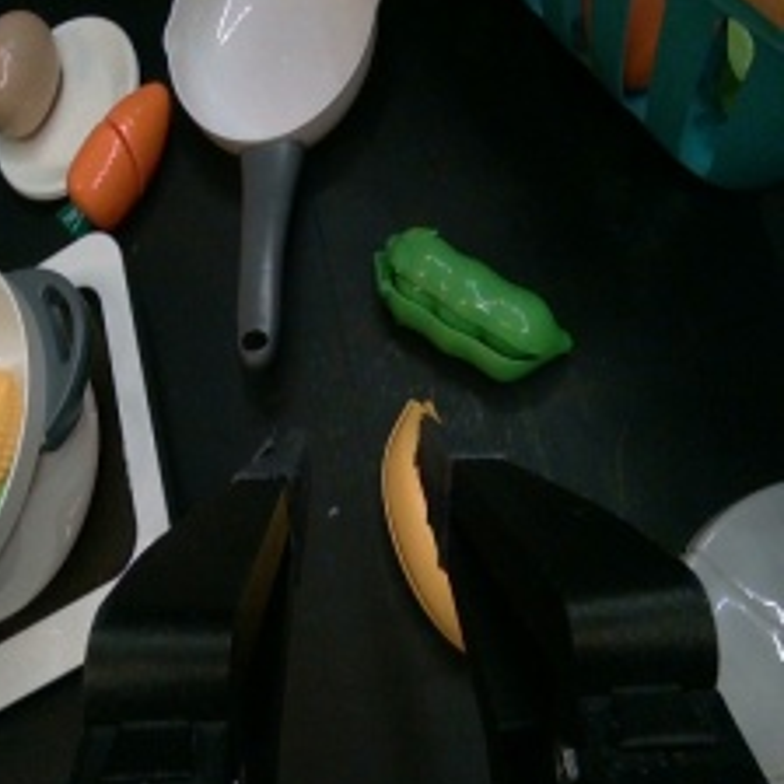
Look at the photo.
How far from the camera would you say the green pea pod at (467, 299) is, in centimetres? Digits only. 23.8
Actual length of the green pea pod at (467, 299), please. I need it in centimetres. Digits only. 8.8
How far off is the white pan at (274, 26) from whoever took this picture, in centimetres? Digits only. 31.8
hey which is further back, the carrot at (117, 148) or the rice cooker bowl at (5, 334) carrot
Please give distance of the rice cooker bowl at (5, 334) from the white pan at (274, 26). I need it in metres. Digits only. 0.194
